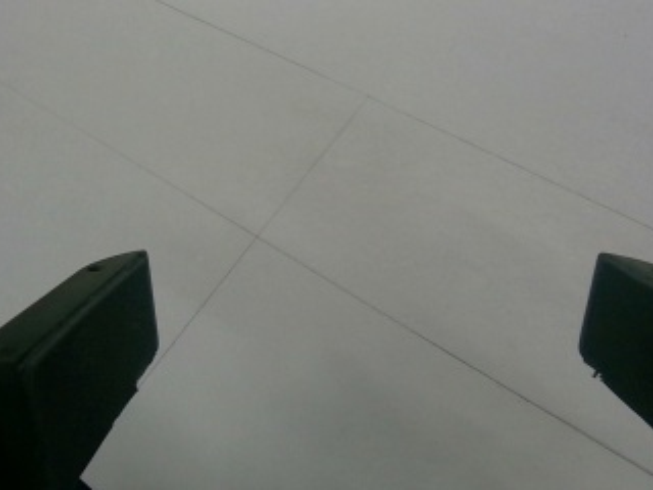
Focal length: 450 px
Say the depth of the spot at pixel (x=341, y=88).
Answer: 22.6cm
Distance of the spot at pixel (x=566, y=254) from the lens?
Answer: 18.4cm
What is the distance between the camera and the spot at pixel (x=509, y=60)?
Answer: 23.0cm
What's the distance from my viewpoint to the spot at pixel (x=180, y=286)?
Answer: 18.5cm
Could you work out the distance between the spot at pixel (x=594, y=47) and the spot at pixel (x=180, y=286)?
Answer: 24.0cm
